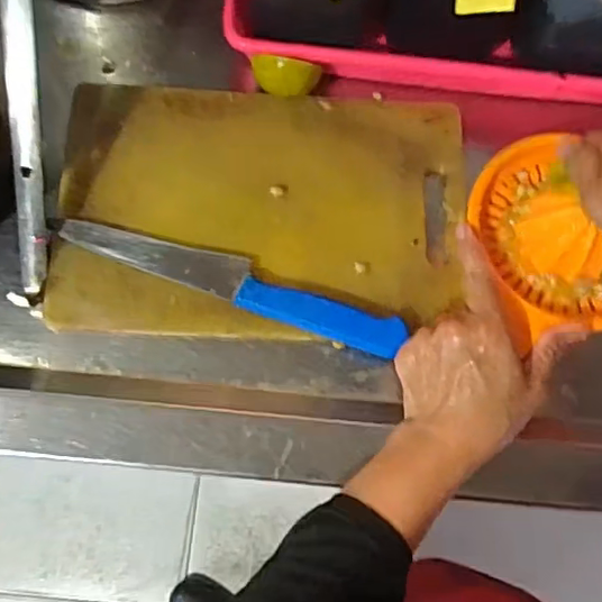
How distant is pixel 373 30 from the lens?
0.50m

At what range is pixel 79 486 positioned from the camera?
1212mm

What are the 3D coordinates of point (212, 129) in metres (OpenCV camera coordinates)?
(-0.066, -0.127, 0.476)

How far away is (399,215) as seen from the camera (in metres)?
0.47

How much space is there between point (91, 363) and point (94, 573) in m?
0.93

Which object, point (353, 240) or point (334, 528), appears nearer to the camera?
point (334, 528)

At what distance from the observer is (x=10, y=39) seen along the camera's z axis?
1.264 ft

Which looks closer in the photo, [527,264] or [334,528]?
[334,528]

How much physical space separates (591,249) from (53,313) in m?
0.35

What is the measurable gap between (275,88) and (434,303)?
0.20 meters

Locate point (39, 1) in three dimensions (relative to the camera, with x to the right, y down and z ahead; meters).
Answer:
(-0.207, -0.238, 0.508)

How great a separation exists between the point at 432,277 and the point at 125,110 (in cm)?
26.0

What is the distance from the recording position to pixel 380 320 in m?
0.43

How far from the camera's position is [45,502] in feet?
3.92

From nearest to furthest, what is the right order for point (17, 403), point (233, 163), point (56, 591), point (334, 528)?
point (334, 528)
point (17, 403)
point (233, 163)
point (56, 591)

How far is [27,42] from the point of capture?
15.25 inches

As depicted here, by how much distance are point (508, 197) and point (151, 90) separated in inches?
10.79

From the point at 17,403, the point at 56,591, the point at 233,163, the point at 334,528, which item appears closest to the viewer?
the point at 334,528

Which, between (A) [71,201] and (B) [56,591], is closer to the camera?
(A) [71,201]

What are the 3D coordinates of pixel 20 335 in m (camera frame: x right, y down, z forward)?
(-0.195, 0.024, 0.445)

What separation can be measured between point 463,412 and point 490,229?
5.32 inches

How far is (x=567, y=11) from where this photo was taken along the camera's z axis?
0.43 meters

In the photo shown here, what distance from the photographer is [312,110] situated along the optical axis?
48.2cm
